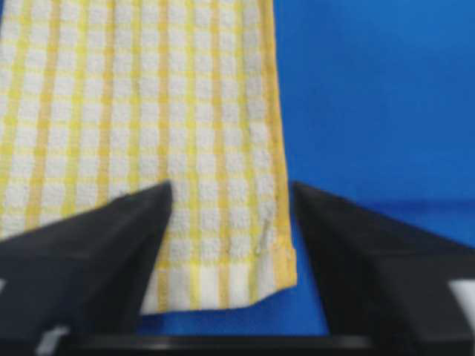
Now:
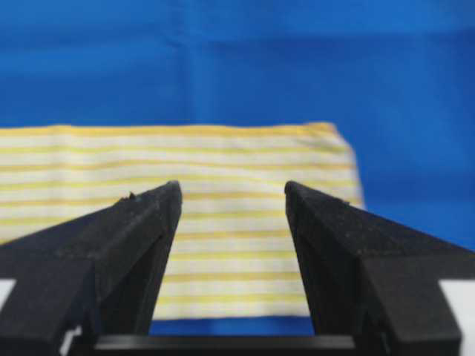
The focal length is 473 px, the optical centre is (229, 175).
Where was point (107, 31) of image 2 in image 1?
out of view
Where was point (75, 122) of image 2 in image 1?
out of view
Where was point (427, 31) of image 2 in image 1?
out of view
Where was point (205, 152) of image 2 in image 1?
out of view
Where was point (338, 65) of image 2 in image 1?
out of view
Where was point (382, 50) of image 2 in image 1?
out of view
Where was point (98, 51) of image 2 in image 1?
out of view
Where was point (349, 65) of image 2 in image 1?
out of view
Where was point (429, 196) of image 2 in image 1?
out of view
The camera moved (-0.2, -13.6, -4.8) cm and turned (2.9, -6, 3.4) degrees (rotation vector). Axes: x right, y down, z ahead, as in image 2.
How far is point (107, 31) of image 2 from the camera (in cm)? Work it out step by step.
In image 1: out of view, so can't triangulate
Depth by eye: about 36.6 cm
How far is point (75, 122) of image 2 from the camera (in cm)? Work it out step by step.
In image 1: out of view, so can't triangulate
Depth by eye: about 33.5 cm
